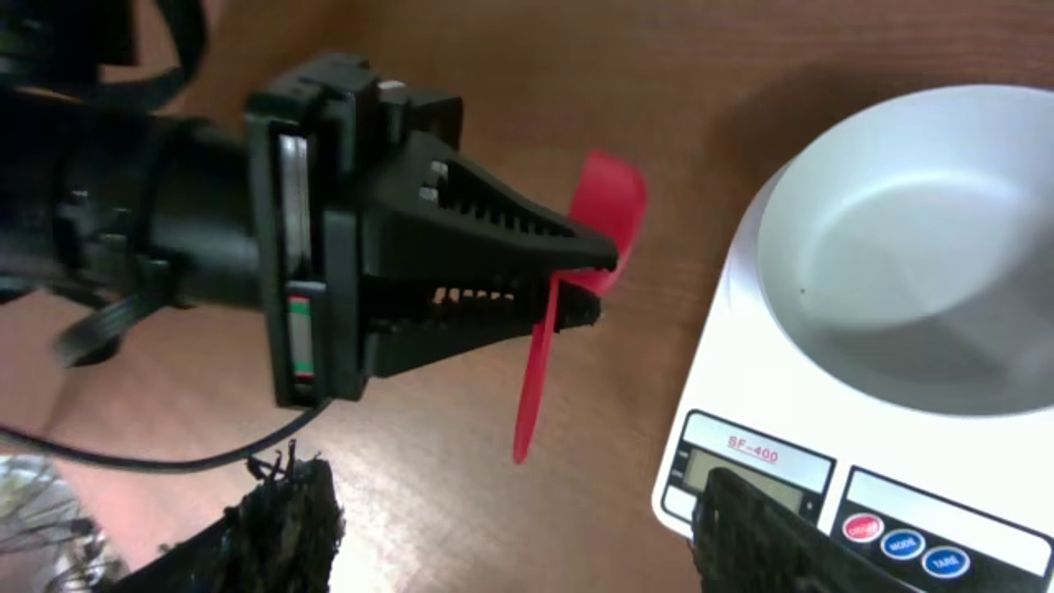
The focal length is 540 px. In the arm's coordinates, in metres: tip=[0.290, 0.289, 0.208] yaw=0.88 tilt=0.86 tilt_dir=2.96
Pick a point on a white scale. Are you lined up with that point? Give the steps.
White scale: at (919, 485)
Where the gripper would land if lowered straight down: (728, 469)
Gap right in the picture ~ 0.078 m
Gap up in the picture ~ -0.004 m
Picture right, in the arm's axes = (cos(yaw), sin(yaw)) = (cos(0.88), sin(0.88)) = (0.637, 0.771)
Picture up, in the arm's axes = (-sin(yaw), cos(yaw)) = (-0.771, 0.637)
Move = gap right * picture right + gap up * picture up = 0.078 * (0.637, 0.771) + (-0.004) * (-0.771, 0.637) = (0.053, 0.058) m
Target = tip + move = (0.290, 0.289) + (0.053, 0.058) = (0.343, 0.347) m
Distance to move = sqrt(0.053**2 + 0.058**2) = 0.079 m
Lined up (within 0.02 m)? 0.079 >= 0.02, so no
